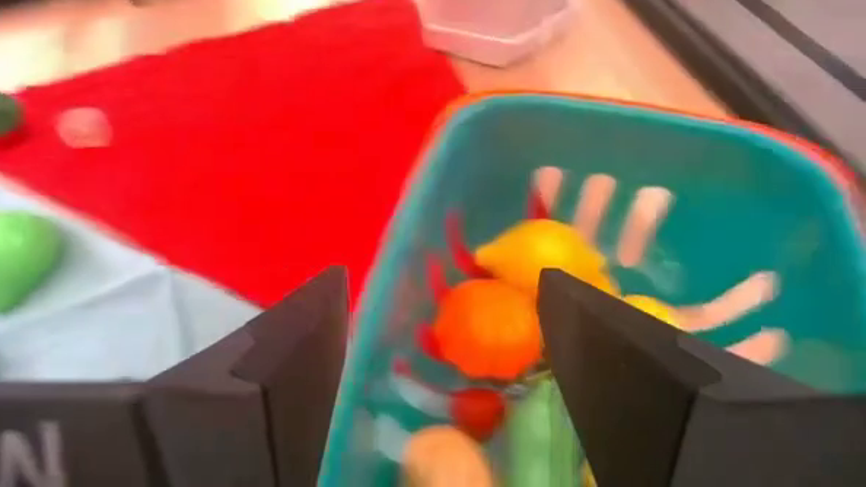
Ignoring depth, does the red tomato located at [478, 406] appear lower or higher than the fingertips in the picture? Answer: lower
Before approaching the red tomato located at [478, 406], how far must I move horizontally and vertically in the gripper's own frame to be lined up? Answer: 1.1 inches to the right, 4.3 inches down
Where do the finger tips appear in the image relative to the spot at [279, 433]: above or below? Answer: above
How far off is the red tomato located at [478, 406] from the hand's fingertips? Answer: 5.7 inches
